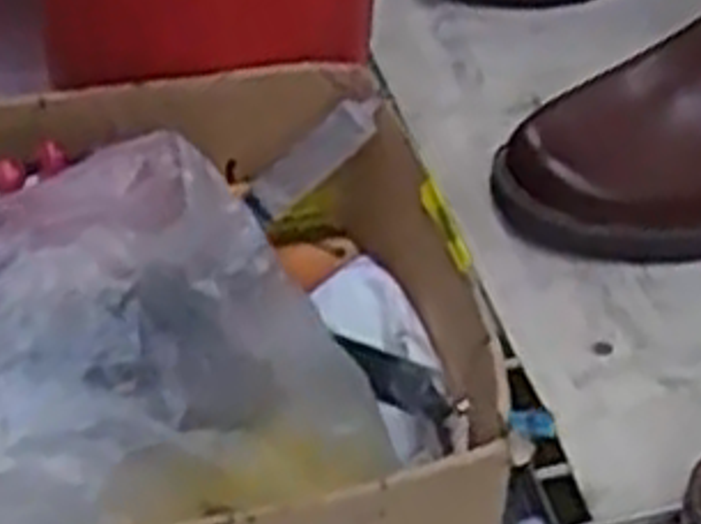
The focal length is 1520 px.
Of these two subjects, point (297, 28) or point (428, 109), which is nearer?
point (297, 28)

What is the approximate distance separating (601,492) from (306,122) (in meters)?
0.199

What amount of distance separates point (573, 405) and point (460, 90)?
0.653 feet

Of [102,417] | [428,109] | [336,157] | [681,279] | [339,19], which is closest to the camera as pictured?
[102,417]

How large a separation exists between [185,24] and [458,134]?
227 millimetres

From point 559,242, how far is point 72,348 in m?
0.304

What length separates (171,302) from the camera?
477 millimetres

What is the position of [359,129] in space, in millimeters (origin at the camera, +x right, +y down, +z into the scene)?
(4, -51, 588)

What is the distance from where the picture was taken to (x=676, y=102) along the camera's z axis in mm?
727

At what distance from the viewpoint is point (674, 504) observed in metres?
0.628

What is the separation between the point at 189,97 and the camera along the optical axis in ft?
1.951

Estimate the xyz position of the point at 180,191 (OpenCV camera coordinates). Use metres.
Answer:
(-0.053, -0.022, 0.470)

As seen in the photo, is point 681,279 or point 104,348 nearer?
point 104,348

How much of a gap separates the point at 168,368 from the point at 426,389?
0.089 m

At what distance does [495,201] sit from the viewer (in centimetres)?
73.5

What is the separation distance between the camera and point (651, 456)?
2.146ft

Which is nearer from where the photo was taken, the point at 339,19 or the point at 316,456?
the point at 316,456

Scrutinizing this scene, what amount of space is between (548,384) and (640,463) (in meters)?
0.053

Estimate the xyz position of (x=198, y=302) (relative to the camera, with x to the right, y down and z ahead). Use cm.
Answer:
(-4.7, 1.2, 47.2)

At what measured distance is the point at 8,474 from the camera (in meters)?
0.458

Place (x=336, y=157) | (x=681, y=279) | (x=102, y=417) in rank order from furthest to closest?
(x=681, y=279), (x=336, y=157), (x=102, y=417)

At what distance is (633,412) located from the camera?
2.194 feet

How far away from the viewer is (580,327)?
690 mm
